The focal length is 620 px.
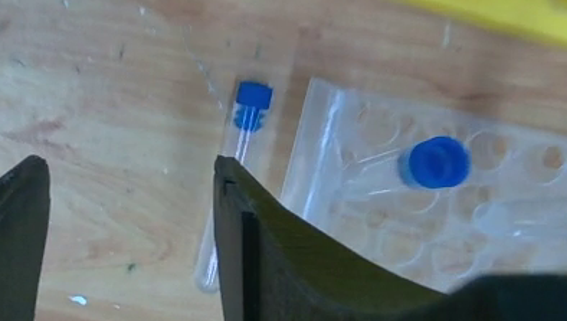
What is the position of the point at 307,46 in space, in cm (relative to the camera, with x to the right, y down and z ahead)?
(0.8, -4.3, 23.8)

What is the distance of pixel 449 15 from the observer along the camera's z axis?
0.238 m

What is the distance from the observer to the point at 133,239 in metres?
0.246

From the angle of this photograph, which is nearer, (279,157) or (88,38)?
(88,38)

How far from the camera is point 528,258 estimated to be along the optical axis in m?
0.267

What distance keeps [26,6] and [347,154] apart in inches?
5.34

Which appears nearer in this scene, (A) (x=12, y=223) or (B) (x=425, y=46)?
(A) (x=12, y=223)

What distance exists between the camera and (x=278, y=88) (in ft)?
0.788

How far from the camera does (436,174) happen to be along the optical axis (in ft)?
0.545

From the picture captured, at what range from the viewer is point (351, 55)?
0.241m

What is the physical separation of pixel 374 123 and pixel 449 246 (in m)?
0.057

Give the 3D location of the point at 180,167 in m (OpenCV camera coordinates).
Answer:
(-0.041, 0.003, 0.242)

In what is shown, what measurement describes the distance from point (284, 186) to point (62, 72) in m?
0.097

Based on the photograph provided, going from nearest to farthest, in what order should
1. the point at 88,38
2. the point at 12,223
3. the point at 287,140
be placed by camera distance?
the point at 12,223, the point at 88,38, the point at 287,140

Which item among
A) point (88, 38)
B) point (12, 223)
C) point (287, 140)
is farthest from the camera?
point (287, 140)

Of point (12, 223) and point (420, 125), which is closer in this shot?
point (12, 223)

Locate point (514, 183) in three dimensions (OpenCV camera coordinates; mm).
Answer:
(85, 8, 260)

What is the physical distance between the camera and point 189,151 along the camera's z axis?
241 mm

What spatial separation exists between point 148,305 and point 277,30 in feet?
0.398

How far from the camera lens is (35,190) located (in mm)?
124

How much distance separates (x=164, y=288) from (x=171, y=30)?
0.104 meters

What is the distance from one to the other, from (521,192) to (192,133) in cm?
12.8

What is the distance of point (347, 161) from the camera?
248 mm
